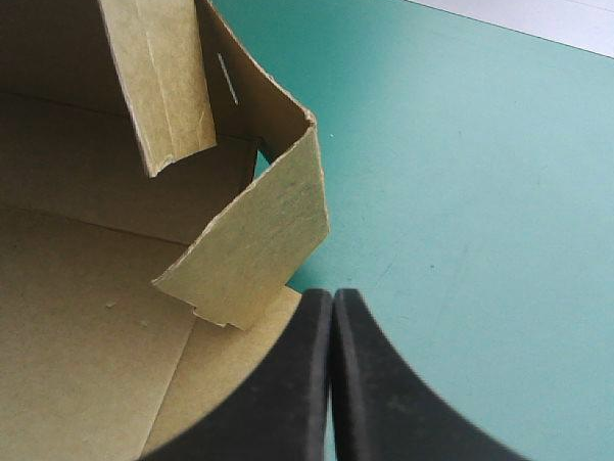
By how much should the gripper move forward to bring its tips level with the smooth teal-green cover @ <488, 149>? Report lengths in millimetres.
Still 403 millimetres.
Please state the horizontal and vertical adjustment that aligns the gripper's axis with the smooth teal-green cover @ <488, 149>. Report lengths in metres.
You'd move 0.166 metres right and 0.071 metres down.
